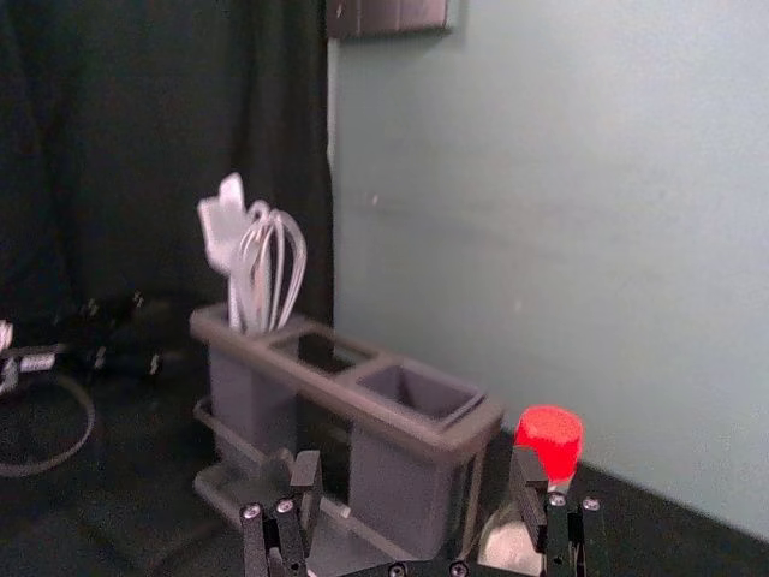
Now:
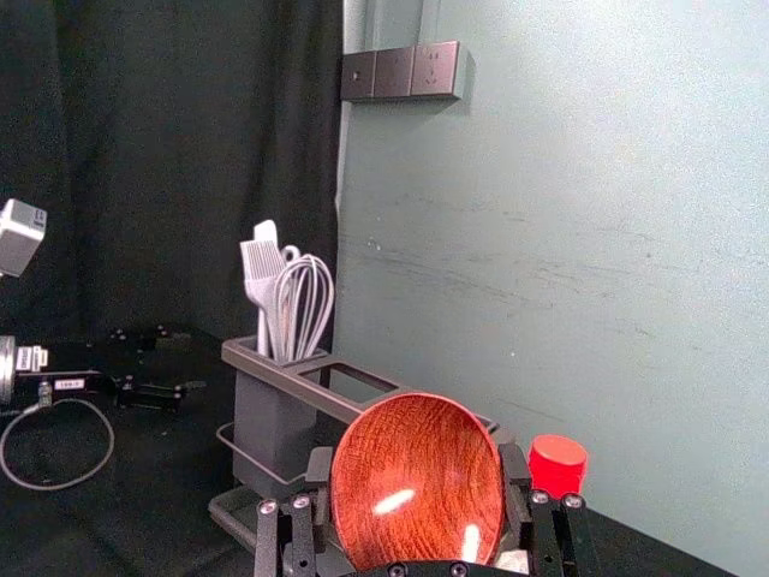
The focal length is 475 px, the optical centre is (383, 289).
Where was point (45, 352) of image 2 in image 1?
[9, 328]
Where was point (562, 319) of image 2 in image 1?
[569, 266]
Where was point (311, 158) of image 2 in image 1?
[298, 104]
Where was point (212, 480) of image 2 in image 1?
[195, 453]
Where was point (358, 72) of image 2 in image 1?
[343, 4]
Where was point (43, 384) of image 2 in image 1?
[9, 362]
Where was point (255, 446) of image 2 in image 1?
[234, 421]
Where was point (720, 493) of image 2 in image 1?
[732, 440]
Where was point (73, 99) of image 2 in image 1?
[30, 49]
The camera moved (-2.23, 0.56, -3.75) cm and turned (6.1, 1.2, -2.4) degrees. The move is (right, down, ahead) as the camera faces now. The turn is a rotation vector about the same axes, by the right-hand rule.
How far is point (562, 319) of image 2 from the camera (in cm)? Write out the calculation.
Same point in image 1: (569, 266)
Lens distortion: small
With the camera's turn undone = (569, 266) rotated by (-6.1, -1.2, 2.4) degrees = (558, 324)
Parallax in y = 324 - 319 = 5 px, too small to triangulate
Estimated depth ≈ 78.6 cm
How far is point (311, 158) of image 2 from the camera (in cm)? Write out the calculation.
Same point in image 1: (298, 104)
Lens distortion: small
With the camera's turn undone = (298, 104) rotated by (-6.1, -1.2, 2.4) degrees = (297, 156)
Parallax in x = 297 - 311 = -14 px
Pixels from centre = 297 - 383 = -86 px
Depth = (focal length · move right - pixels from centre · move ahead) / parallax = (475 · (-2.23) - (-86) · (-3.75)) / (-14) = (-1059.25 - 322.5) / (-14) = -1381.75 / (-14) = 98.7 cm
